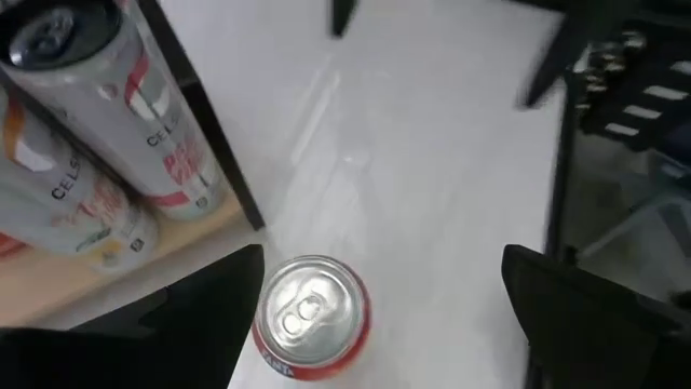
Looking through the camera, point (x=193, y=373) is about 69 millimeters away.
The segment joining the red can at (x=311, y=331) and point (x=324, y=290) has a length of 21 millimeters.
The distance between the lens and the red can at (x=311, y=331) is 167 millimeters.
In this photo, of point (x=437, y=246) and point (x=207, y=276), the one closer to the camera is point (x=207, y=276).
